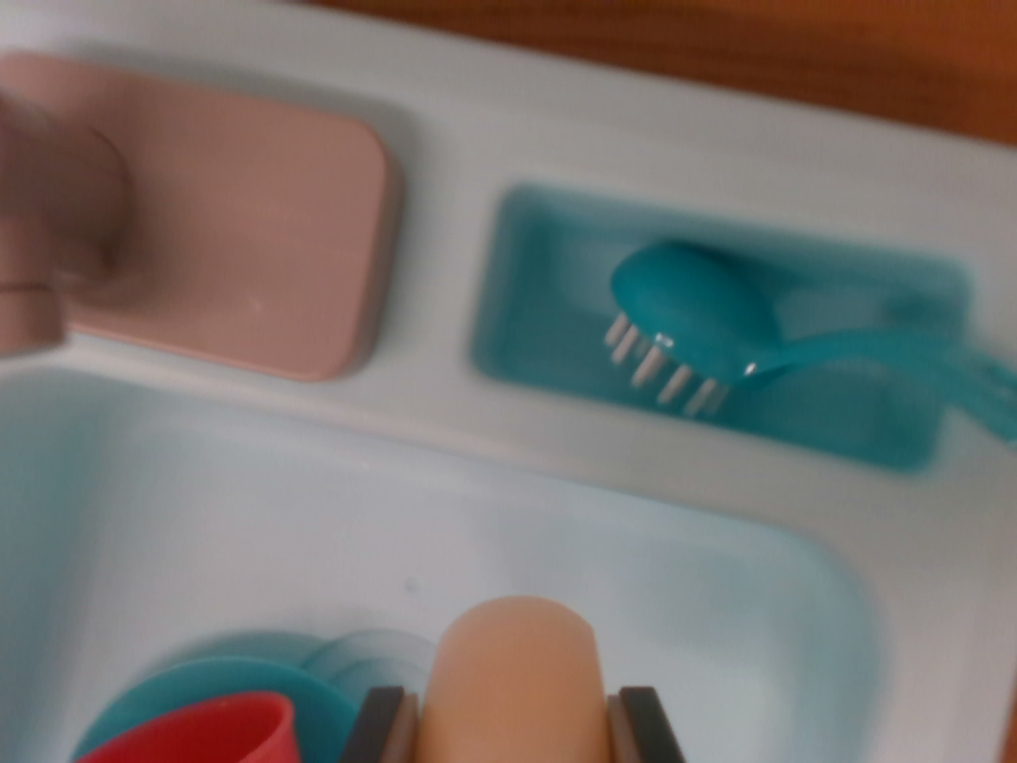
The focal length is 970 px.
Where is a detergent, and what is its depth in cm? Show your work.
Location: (517, 684)
Endpoints: (431, 679), (601, 679)
Size in the image = 601 - 431 = 170 px
Real size ≈ 2.5 cm
Depth = focal length * real size / size in the image = 970 * 2.5 / 170 = 14.3 cm
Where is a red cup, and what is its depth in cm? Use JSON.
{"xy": [213, 736], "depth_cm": 24.0}
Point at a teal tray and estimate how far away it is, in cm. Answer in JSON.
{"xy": [542, 310], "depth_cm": 23.0}
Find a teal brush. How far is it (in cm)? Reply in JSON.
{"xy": [699, 326], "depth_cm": 19.9}
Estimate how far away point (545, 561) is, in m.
0.256
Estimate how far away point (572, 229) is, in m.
0.219
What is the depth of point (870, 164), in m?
0.189
